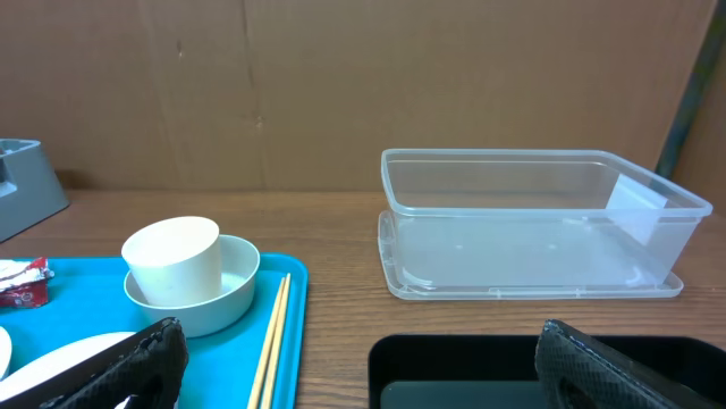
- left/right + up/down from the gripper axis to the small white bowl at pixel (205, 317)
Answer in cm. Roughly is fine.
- 14 centimeters to the left, then 15 centimeters down.
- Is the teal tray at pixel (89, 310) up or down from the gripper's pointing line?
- Down.
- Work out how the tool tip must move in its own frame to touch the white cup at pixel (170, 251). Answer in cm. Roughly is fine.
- 16 centimeters to the left, then 10 centimeters down, then 19 centimeters forward.
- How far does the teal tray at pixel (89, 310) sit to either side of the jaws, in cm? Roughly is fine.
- 27 centimeters to the left.
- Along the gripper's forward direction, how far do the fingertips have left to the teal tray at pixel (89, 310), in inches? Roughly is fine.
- ~8 inches.
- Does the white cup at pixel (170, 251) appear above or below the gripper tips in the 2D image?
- Above.
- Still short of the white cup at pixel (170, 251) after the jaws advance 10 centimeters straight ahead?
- Yes.
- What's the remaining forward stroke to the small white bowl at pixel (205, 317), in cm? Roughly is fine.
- ~18 centimeters.
